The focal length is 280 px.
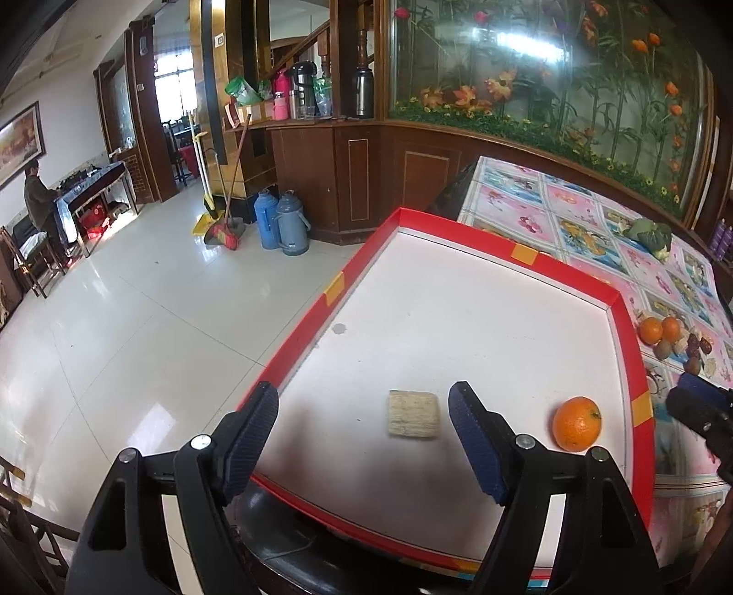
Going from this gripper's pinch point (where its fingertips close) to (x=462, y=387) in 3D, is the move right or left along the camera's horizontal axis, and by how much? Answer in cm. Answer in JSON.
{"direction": "right", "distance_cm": 4.0}

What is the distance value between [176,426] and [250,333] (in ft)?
1.799

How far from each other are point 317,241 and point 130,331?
128.7cm

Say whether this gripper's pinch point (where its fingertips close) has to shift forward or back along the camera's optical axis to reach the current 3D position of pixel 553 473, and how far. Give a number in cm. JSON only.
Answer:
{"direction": "back", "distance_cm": 7.2}

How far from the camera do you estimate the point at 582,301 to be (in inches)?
9.14

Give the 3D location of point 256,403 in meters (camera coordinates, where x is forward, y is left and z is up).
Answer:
(0.095, 0.039, -0.035)

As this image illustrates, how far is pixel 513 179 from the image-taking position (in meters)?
0.496

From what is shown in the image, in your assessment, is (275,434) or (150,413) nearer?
(275,434)

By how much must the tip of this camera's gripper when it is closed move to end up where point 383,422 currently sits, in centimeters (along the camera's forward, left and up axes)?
(1.9, -1.1, -2.8)

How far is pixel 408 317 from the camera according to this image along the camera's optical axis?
205 mm

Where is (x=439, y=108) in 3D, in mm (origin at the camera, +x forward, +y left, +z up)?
(1085, -367, 979)

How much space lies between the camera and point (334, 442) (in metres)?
0.141

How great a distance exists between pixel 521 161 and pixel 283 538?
1.441 m

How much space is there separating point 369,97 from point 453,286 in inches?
57.54

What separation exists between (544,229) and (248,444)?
445 millimetres

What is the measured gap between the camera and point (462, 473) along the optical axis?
0.128 m

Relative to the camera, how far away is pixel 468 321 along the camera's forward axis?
20.5cm

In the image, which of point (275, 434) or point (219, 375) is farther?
point (219, 375)

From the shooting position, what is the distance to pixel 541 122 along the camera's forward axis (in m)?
0.925

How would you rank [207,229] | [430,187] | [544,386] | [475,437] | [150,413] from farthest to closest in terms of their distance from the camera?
[207,229] → [430,187] → [150,413] → [544,386] → [475,437]

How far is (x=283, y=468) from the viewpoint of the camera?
5.08 inches

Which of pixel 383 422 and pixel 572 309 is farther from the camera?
pixel 572 309

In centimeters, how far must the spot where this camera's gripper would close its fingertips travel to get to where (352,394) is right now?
3.5

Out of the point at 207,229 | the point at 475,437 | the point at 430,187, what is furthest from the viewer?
the point at 207,229

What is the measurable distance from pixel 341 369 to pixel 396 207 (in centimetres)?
149.7

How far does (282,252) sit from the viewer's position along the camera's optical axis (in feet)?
5.418

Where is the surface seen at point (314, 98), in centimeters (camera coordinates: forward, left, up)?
(129.4, 28.9, 123.7)
